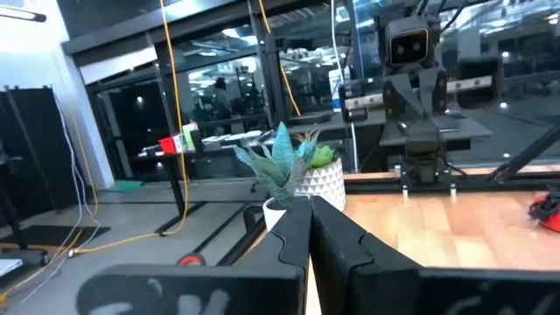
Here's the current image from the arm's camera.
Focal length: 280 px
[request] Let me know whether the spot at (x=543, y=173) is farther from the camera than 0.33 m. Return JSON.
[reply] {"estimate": true}
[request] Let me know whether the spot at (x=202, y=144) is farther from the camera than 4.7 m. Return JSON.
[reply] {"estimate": false}
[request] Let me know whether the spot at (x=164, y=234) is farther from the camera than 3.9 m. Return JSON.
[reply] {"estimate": false}
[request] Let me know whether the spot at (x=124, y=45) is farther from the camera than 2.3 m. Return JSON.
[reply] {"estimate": true}
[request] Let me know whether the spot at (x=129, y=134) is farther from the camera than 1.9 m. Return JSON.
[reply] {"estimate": true}
